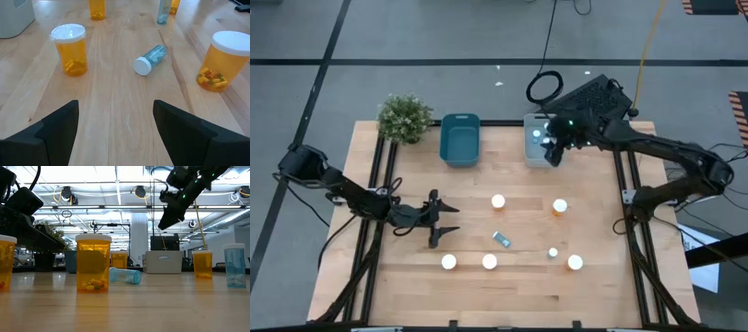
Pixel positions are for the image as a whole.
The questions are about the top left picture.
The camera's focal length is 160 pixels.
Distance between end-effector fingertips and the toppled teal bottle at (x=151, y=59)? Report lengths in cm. 14.6
